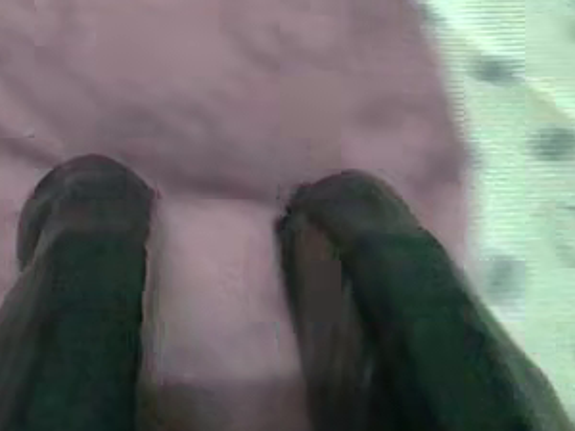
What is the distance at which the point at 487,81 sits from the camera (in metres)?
0.113

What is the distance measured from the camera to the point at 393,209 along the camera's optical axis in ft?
0.298

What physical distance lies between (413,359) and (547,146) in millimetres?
54

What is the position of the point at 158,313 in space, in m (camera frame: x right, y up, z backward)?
(-0.015, -0.011, -0.088)

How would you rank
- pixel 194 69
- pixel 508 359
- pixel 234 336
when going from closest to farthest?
pixel 508 359 → pixel 234 336 → pixel 194 69

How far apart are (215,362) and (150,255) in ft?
0.047

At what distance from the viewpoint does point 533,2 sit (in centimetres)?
12.0

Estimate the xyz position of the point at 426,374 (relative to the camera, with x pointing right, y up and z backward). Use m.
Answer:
(0.011, -0.013, -0.066)

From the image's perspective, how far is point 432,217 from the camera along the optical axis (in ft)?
0.382

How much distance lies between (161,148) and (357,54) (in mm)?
32

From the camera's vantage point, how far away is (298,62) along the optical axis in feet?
0.380

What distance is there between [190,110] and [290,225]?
1.02 inches

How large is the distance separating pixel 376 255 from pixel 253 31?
0.049m

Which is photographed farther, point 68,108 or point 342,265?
point 68,108

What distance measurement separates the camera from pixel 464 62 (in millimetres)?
113

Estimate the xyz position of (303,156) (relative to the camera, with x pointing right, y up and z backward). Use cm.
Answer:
(0.2, 0.8, -11.0)

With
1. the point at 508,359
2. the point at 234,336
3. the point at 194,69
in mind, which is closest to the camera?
the point at 508,359

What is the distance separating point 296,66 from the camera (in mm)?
116

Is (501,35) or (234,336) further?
(501,35)

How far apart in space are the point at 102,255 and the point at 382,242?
0.104ft

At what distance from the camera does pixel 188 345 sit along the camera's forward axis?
0.288 ft

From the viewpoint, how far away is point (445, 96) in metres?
0.113
